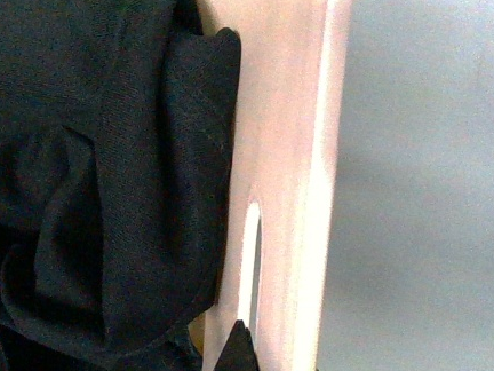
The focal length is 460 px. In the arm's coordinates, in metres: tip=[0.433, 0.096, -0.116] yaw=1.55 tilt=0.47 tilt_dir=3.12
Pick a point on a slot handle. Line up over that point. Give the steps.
Slot handle: pixel (251, 249)
Going straight down, the gripper lands at: (232, 295)
Error right in the image ≈ 0.003 m
Error up in the image ≈ 0.018 m
Image right, in the arm's axes = (cos(yaw), sin(yaw)) = (cos(1.55), sin(1.55)) = (0.021, 1.000)
Image up, in the arm's axes = (-sin(yaw), cos(yaw)) = (-1.000, 0.021)
Move = error right * image right + error up * image up = 0.003 * (0.021, 1.000) + 0.018 * (-1.000, 0.021) = (-0.018, 0.003) m
Target = tip + move = (0.433, 0.096) + (-0.018, 0.003) = (0.415, 0.099) m
Length of the move = sqrt((-0.018)^2 + 0.003^2) = 0.018 m
Lined up before moving (within 0.02 m)? 0.018 < 0.02, so yes
